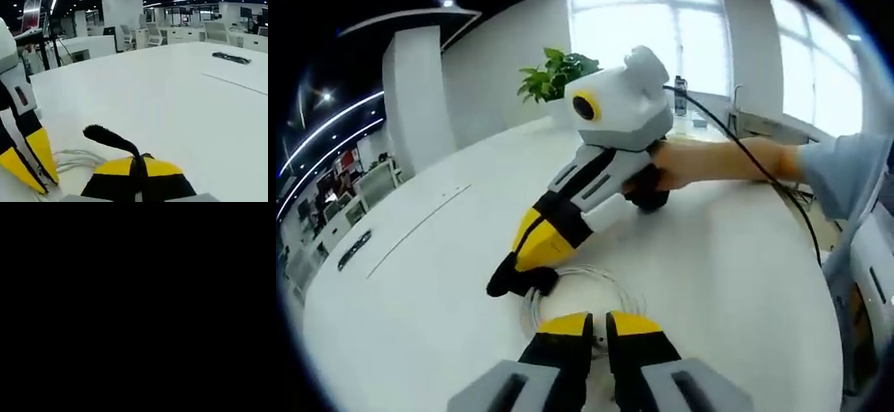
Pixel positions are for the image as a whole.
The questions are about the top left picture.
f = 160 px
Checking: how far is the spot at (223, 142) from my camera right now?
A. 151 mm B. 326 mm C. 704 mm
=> A. 151 mm
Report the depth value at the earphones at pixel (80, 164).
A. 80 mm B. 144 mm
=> B. 144 mm
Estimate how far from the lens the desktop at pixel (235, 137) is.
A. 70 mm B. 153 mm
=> B. 153 mm
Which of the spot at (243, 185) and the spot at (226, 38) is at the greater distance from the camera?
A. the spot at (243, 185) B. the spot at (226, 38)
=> B. the spot at (226, 38)
